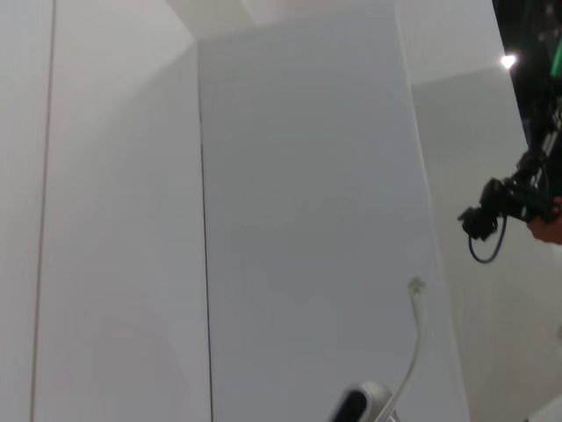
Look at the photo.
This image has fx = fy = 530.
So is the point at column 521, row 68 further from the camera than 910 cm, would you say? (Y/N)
N
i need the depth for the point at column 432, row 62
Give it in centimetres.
roughly 211 cm
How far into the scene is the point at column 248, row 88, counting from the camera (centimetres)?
roughly 103 cm
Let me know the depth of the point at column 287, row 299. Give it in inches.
roughly 35 in
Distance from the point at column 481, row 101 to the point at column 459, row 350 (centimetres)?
roughly 92 cm
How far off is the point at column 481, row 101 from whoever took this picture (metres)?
roughly 2.02 m
